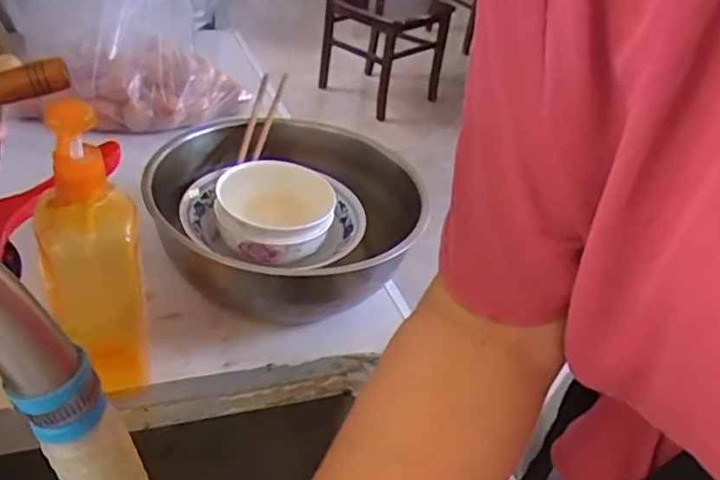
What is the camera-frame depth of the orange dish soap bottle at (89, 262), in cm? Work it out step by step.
Opposite edges: (80, 99), (105, 391)
Physical span across the view ~ 22.4 cm
Apparent span = sqrt((105 - 80)**2 + (391 - 99)**2) = 293 px
Focal length ~ 630 px
Distance = focal length * physical span / apparent span = 630 * 22.4 / 293 = 48.2 cm
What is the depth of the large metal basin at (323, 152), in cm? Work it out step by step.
Opposite edges: (146, 210), (429, 210)
Physical span across the view ~ 30.0 cm
Apparent span = 429 - 146 = 283 px
Distance = focal length * physical span / apparent span = 630 * 30.0 / 283 = 66.8 cm
